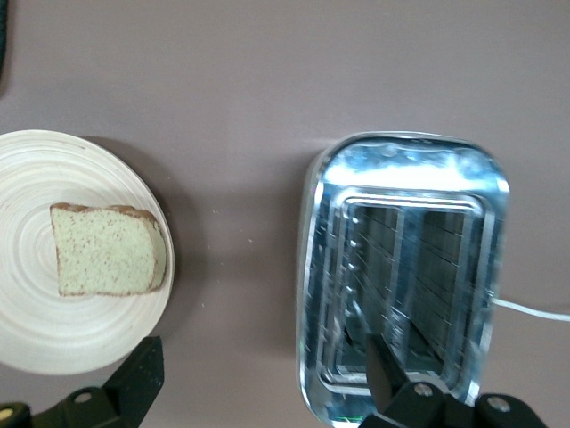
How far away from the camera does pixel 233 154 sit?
0.435 meters

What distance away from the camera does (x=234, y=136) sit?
432 mm

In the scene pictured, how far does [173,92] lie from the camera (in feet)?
1.400

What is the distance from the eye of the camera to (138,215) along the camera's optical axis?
1.299ft

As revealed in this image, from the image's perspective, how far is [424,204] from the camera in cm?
26.1

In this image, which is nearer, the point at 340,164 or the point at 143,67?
the point at 340,164

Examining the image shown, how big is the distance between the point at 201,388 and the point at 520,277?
457mm

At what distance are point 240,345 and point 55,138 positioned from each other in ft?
1.121

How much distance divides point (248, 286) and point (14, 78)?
15.51 inches

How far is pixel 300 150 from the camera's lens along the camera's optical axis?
0.433 meters

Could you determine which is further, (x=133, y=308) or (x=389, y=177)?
(x=133, y=308)

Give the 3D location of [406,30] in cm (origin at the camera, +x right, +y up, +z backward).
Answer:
(14.5, 22.4, -41.6)

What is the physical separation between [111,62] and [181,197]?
18.6cm

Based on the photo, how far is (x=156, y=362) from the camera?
14.2 centimetres

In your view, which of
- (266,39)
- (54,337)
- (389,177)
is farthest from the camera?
(54,337)

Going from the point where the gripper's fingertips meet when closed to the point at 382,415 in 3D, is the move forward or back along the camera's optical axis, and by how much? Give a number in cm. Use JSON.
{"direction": "back", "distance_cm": 7.6}

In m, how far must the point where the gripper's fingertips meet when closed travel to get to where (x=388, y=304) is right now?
0.146

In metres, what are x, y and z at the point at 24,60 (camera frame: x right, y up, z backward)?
(-0.326, 0.193, -0.425)

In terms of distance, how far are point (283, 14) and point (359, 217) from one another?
0.934 ft

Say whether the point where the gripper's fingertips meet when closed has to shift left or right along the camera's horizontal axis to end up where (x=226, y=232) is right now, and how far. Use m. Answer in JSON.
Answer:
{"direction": "left", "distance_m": 0.067}

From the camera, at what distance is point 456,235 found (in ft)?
0.895

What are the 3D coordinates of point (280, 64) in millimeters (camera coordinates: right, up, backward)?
(-8, 185, -421)

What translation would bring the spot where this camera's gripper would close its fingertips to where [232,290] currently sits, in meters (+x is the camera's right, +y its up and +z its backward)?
(-0.061, -0.039, -0.293)

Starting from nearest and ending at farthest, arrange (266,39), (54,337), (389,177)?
(389,177) < (266,39) < (54,337)

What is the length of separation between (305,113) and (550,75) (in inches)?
12.06

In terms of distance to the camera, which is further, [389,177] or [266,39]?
[266,39]

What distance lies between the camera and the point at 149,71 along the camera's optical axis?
42.4 cm
